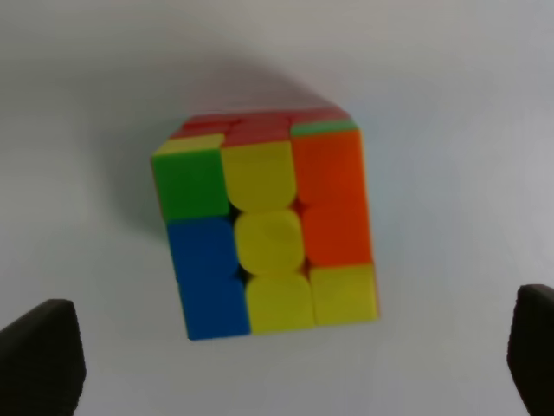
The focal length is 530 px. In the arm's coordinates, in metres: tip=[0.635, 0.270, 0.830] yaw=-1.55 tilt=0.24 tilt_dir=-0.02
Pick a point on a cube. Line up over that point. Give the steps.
Cube: at (268, 235)
Where the gripper would land: (291, 293)
Offset right in the picture ≈ -0.006 m
Offset up in the picture ≈ 0.017 m
Picture right, in the arm's axes = (cos(yaw), sin(yaw)) = (cos(-1.55), sin(-1.55)) = (0.021, -1.000)
Picture up, in the arm's axes = (-sin(yaw), cos(yaw)) = (1.000, 0.021)
Move = offset right × picture right + offset up × picture up = -0.006 × (0.021, -1.000) + 0.017 × (1.000, 0.021) = (0.017, 0.006) m
Target = tip + move = (0.635, 0.270) + (0.017, 0.006) = (0.652, 0.276) m
Length of the move = √(0.017² + 0.006²) = 0.018 m
Lined up before moving (within 0.02 m)? 0.018 < 0.02, so yes
